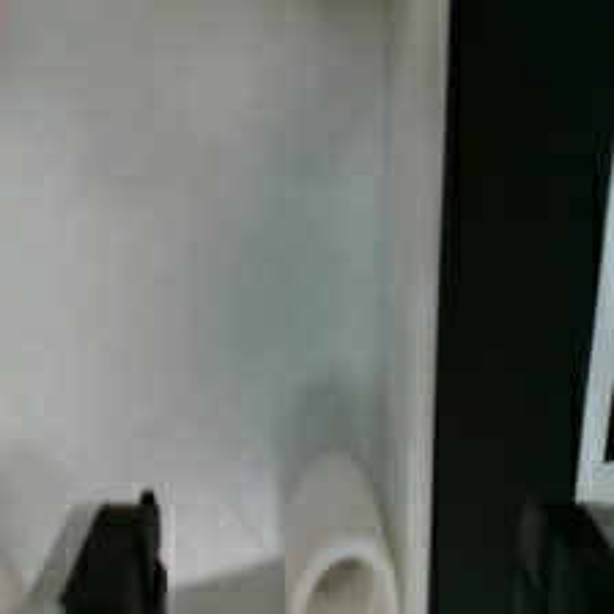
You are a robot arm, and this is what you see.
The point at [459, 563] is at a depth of 16.7 centimetres.
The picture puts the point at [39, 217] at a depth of 12.0 centimetres.
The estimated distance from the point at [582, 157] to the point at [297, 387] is 10.6 centimetres.
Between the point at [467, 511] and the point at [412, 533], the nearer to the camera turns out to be the point at [412, 533].
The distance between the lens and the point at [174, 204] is 12.6 centimetres.
